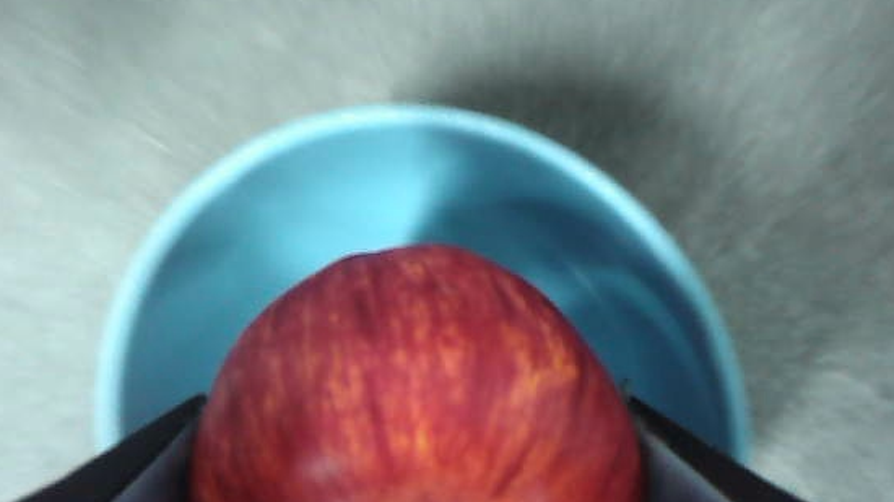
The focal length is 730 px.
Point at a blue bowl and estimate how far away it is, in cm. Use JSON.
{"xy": [338, 184], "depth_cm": 16.3}
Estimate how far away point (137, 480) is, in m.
0.096
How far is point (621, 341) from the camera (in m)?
0.166
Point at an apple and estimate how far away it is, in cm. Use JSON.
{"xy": [412, 395], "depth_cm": 9.2}
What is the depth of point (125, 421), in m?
0.148
